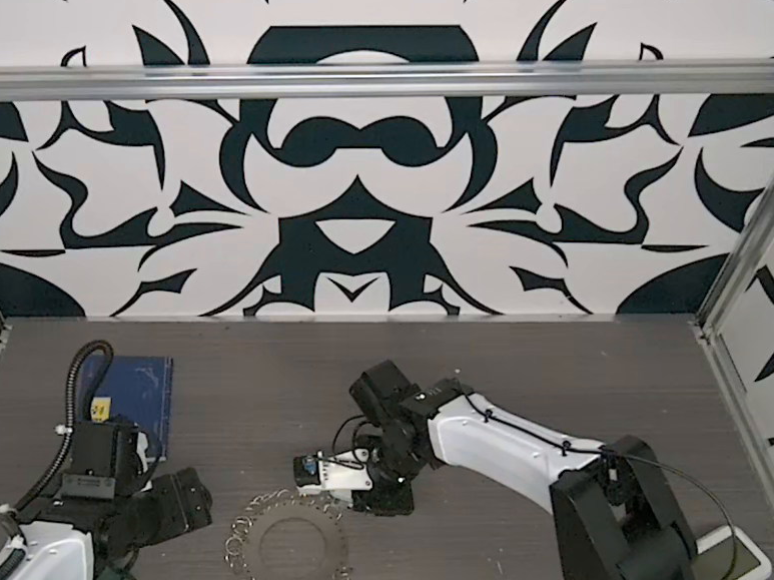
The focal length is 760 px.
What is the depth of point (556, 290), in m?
1.237
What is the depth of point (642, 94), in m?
0.991
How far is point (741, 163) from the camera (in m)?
1.059
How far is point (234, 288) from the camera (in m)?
1.226
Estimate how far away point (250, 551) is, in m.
0.971
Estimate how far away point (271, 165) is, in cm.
105.9
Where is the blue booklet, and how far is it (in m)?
(138, 385), 1.127 m
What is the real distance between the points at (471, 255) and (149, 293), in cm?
51.5
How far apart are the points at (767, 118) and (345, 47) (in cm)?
57.1
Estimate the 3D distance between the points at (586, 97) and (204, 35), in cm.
49.5
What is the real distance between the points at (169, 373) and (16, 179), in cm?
34.5
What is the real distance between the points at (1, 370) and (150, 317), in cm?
24.7
